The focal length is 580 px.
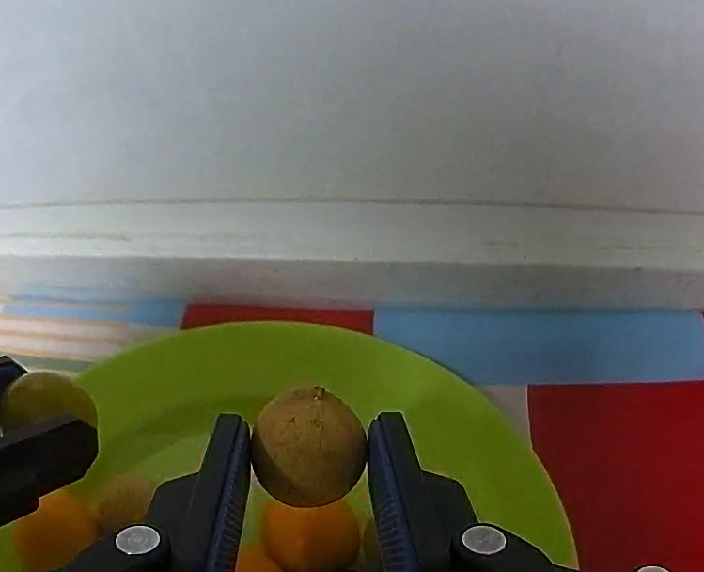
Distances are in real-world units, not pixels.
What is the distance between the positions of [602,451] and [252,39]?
0.207m

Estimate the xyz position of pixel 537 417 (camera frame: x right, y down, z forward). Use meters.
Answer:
(0.076, 0.053, 0.224)

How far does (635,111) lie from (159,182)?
0.202 m

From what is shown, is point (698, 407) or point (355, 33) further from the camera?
point (698, 407)

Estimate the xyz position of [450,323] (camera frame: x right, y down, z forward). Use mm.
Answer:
(43, 16, 247)

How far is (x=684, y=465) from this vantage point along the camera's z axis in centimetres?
19.9

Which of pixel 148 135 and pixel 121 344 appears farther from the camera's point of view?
pixel 121 344

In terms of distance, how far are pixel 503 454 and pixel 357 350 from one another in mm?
73

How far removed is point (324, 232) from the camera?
0.245 meters

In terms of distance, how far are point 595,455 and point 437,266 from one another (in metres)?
0.102

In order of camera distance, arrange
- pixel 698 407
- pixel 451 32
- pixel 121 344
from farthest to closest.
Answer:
1. pixel 121 344
2. pixel 698 407
3. pixel 451 32

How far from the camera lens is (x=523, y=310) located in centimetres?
24.8

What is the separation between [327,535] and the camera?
16.4 centimetres

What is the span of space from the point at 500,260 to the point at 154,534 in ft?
0.629

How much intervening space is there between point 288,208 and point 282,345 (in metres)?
0.059

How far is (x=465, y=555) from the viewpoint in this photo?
0.074m

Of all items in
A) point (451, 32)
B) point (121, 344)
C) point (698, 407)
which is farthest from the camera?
point (121, 344)

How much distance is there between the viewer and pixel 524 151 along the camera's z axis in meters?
0.218

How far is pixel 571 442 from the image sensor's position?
21.4 centimetres

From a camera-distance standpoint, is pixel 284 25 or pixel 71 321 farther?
pixel 71 321

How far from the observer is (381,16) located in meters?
0.186

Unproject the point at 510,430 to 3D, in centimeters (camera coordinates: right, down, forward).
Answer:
(5.8, 5.2, 20.0)

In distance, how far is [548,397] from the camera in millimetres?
229
